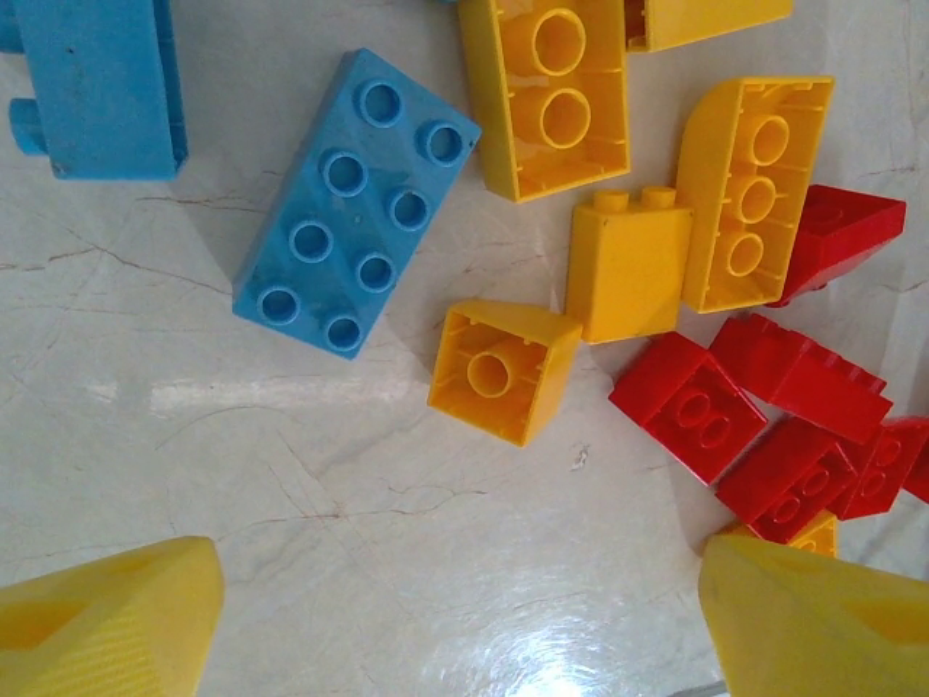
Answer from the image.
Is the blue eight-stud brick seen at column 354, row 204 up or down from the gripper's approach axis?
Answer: It's up.
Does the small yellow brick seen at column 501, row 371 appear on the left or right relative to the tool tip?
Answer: I'm going with right.
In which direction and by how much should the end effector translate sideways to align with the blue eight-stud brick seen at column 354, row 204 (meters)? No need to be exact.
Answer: Something like 0.02 m to the left.
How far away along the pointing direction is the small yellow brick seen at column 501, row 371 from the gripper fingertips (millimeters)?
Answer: Something like 74 mm.
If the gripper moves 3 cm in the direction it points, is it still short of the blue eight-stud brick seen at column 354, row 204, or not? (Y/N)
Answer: Y
